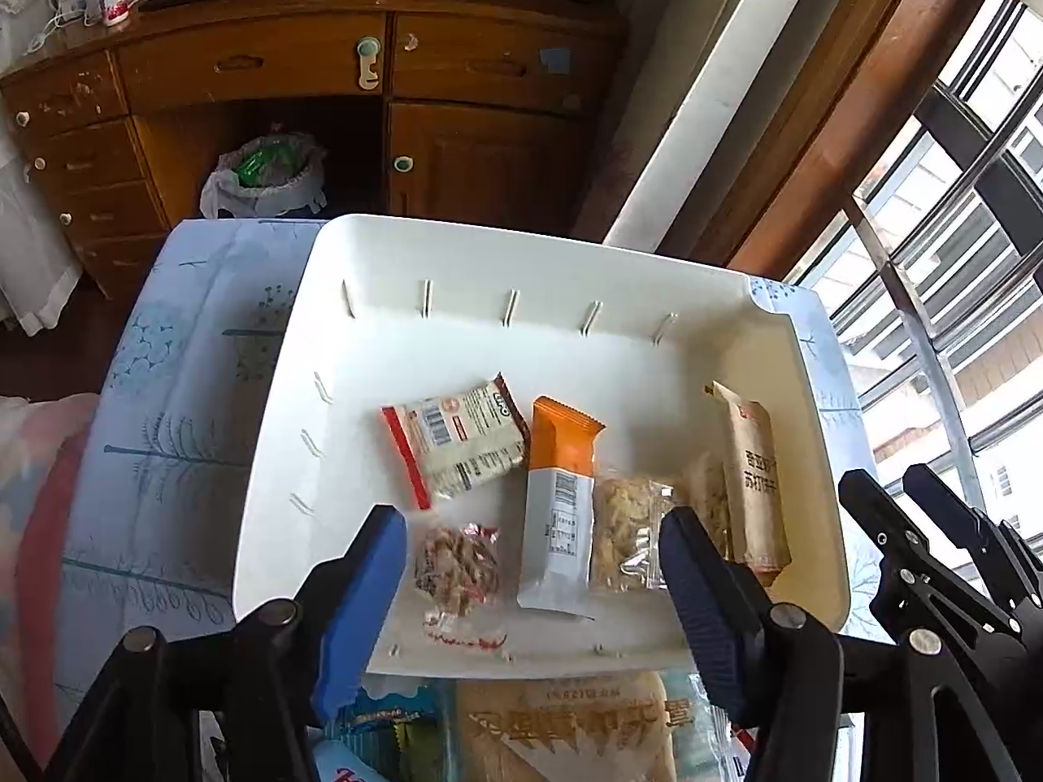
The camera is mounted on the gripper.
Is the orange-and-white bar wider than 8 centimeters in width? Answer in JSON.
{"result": false}
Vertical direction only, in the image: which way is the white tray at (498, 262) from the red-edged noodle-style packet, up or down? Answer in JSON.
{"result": "up"}
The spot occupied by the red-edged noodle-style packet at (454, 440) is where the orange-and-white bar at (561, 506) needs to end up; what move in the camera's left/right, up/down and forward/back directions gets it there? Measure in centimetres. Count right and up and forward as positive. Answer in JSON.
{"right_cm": -6.3, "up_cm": 3.4, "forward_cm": 2.3}
